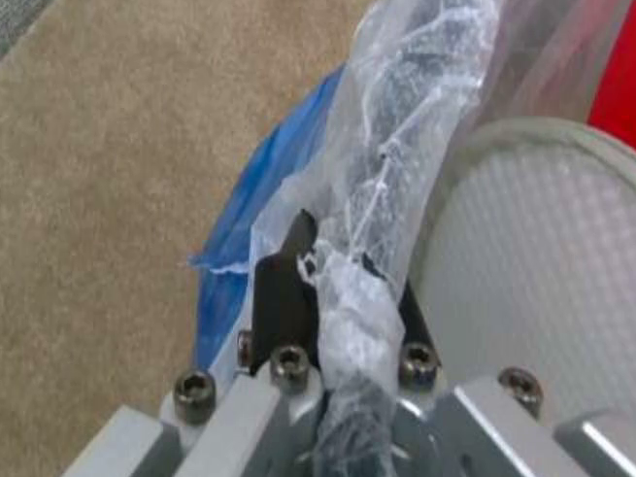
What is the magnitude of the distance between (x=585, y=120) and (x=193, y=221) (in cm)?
36.0

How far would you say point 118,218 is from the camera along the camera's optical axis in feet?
1.37

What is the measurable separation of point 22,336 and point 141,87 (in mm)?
225

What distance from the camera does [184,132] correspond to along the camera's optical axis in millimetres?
482

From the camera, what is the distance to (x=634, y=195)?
132mm

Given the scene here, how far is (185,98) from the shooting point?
0.50 metres

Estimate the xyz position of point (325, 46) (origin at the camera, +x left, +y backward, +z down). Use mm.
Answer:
(-9, -615, -185)

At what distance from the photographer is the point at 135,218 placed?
16.72 inches

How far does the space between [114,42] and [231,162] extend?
16.1 cm

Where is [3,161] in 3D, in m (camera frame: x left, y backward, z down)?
(0.277, -0.396, -0.051)

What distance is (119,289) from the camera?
0.40m

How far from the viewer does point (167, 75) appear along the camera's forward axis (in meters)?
0.50

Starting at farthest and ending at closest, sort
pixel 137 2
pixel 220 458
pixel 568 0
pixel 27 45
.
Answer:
pixel 137 2, pixel 27 45, pixel 568 0, pixel 220 458

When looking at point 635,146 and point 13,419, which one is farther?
point 13,419

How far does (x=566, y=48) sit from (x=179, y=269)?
0.35 m

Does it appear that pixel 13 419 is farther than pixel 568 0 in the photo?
Yes

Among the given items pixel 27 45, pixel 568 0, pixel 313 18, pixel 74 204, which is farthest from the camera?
pixel 313 18

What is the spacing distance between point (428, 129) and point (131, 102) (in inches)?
16.79

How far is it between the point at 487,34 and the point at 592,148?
1.95 inches

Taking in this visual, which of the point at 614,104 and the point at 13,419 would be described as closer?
the point at 614,104

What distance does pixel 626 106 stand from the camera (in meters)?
0.14

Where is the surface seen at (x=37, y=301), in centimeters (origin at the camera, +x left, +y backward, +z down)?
(22.6, -36.4, 3.8)

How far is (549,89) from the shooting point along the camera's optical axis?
0.15m
